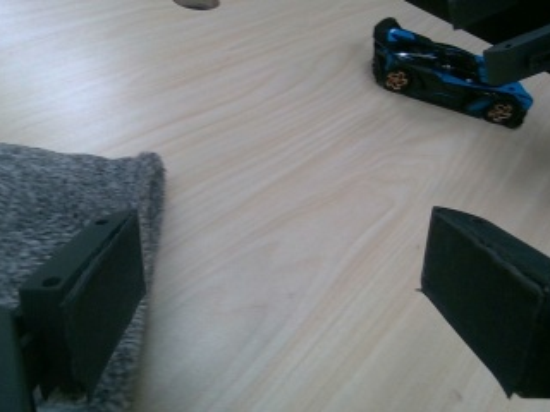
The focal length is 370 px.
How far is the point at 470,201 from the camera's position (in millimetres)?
263

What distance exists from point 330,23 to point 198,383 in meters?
0.37

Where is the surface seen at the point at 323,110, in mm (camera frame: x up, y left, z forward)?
(74, -38, 294)

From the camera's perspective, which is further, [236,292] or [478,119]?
[478,119]

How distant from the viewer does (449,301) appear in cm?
8.9

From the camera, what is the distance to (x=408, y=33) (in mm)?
329

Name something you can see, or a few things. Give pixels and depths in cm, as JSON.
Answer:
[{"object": "grey knitted sock", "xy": [12, 213], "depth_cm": 13.9}, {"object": "blue toy racing car", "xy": [447, 76], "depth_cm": 31.6}]

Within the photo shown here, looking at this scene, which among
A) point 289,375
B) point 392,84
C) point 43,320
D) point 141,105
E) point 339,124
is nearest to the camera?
point 43,320

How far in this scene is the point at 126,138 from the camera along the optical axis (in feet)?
0.76

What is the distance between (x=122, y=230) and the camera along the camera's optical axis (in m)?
0.09

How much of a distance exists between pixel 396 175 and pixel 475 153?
84 millimetres

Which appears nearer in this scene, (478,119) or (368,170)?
(368,170)

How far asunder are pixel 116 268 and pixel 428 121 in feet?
0.98

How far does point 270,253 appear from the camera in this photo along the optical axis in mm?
201

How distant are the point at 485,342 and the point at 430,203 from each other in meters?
0.19

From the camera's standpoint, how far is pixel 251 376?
6.30 inches

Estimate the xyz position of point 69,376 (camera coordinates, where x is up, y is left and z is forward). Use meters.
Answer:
(-0.030, 0.036, 0.063)

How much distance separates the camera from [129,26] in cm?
31.3
